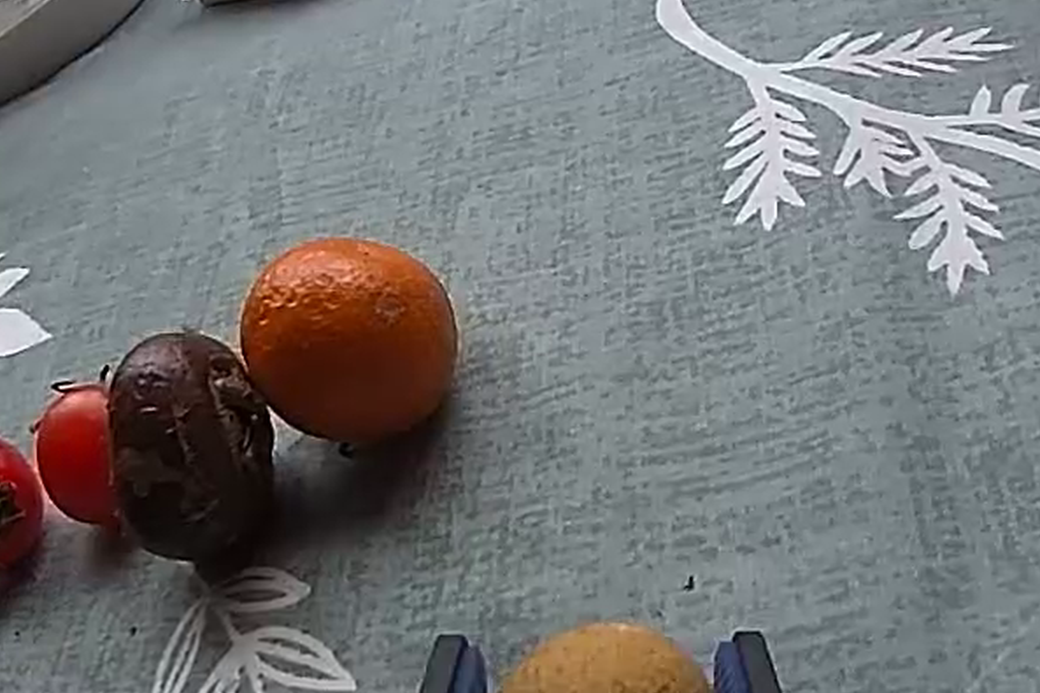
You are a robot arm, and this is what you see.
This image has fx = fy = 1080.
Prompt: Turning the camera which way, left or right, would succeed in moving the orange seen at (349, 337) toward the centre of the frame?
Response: Left

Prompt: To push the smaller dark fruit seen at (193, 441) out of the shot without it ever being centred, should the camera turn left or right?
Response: Right

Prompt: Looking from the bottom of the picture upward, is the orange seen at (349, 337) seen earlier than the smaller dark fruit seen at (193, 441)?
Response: No

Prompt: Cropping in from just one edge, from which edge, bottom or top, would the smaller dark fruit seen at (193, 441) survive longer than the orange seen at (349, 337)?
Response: Top

